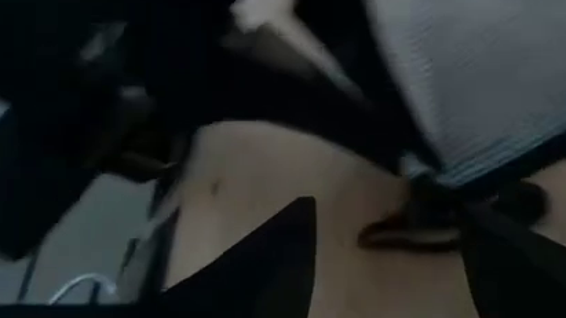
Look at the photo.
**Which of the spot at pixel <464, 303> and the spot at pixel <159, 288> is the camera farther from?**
spot at pixel <159, 288>

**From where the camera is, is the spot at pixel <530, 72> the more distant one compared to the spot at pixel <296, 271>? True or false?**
true

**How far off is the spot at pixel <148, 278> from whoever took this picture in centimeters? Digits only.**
22.9

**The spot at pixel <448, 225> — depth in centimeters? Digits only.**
13.6

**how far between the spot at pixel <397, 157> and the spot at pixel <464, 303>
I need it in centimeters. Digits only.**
4.8

